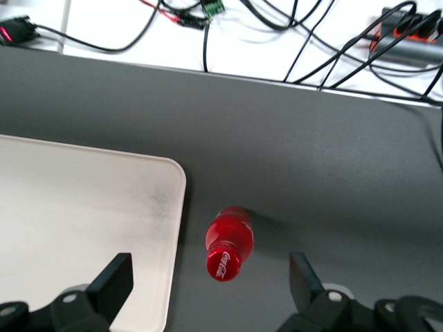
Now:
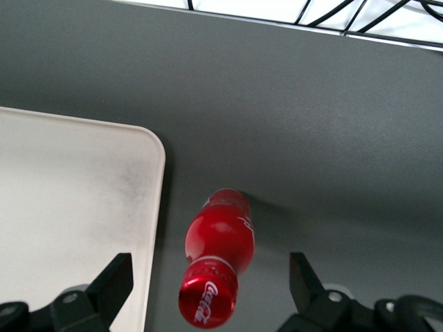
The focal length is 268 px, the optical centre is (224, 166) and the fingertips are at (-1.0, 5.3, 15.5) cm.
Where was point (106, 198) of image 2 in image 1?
[138, 213]
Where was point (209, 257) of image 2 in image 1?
[223, 241]
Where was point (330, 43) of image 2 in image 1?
[309, 95]
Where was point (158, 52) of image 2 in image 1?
[181, 103]
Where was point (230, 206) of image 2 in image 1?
[236, 215]
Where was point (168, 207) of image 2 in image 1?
[187, 221]
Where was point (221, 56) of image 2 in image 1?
[228, 105]
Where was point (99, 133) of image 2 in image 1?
[135, 163]
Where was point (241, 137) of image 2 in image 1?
[243, 165]
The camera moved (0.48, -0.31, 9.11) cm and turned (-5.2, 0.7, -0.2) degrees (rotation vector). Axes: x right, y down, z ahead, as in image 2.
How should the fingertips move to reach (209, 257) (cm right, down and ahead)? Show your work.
Match in image 1: (223, 241)
Lens distortion: small
Corrected for the turn = (223, 241) rotated by (5.2, -0.7, 0.2) degrees = (220, 215)
Shift in y = 215 - 257 = -42 px
Pixels from centre = 215 - 166 = 49 px
Depth = (focal length * move down - pixels from centre * move ahead) / shift = (268 * (-0.31) - 49 * 9.11) / (-42) = (-83.08 - 446.39) / (-42) = -529.47 / (-42) = 12.6 cm
Right of the camera = (x - centre x) * depth / focal length = (209 - 224) * 12.6 / 268 = -0.7 cm
Down from the camera = (y - centre y) * depth / focal length = (257 - 166) * 12.6 / 268 = 4.3 cm
Offset = (right, down, depth) - fingertips = (-0.7, 4.3, 12.6) - (-1.0, 5.3, 15.5) = (0.3, -1.0, -2.9) cm
Is that point where the fingertips would close? maybe
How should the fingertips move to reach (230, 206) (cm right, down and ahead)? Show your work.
Match in image 1: (236, 215)
Lens distortion: small, but the point shifts too little to triangulate reliably
Estimated depth ~ 20.6 cm
Right of the camera = (x - centre x) * depth / focal length = (230 - 224) * 20.6 / 268 = 0.5 cm
Down from the camera = (y - centre y) * depth / focal length = (206 - 166) * 20.6 / 268 = 3.1 cm
Offset = (right, down, depth) - fingertips = (0.5, 3.1, 20.6) - (-1.0, 5.3, 15.5) = (1.5, -2.2, 5.1) cm
Is that point where the fingertips would close? no
